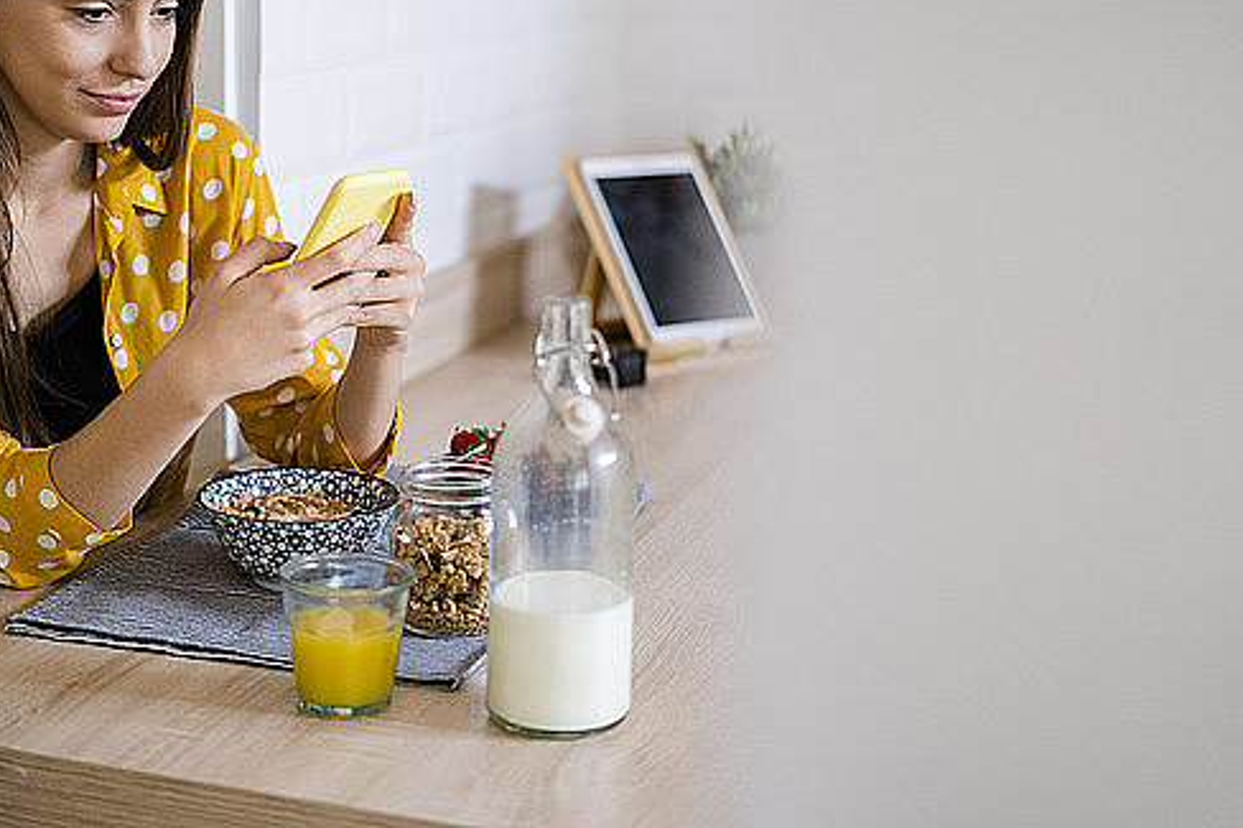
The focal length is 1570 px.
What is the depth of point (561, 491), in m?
0.80
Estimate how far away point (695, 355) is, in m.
1.80
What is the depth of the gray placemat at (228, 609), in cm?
95.8
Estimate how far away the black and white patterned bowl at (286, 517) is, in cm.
99.4
